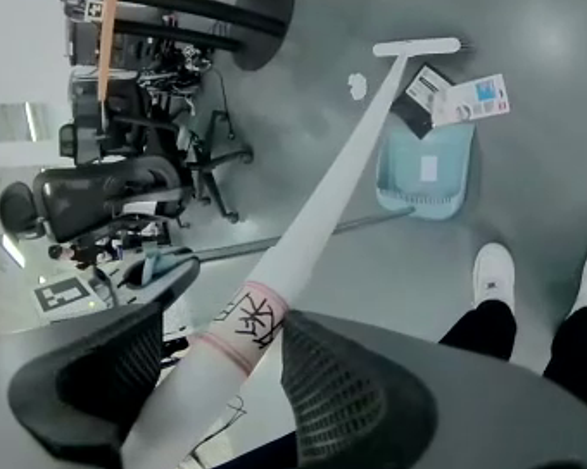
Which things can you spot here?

Broom, dustpan, litter, office chairs, white shoes, gripper fingers

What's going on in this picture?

A gripper holds the white handle of a sweeping tool whose head rests on a grey floor near some litter and a light blue dustpan, with office chairs off to one side.

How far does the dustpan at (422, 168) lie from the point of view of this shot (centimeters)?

About 71.6 centimeters

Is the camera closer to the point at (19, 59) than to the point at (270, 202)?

No

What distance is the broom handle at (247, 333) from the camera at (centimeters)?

About 10.6 centimeters

